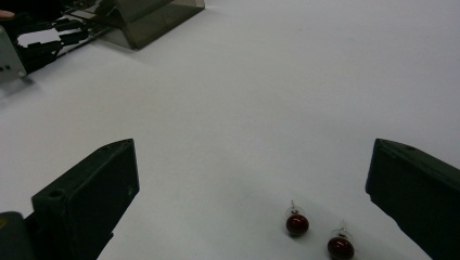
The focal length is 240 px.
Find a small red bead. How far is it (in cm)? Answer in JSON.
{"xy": [341, 248], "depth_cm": 11.1}
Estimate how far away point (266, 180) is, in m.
0.150
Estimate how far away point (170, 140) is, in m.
0.192
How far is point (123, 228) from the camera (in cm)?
14.7
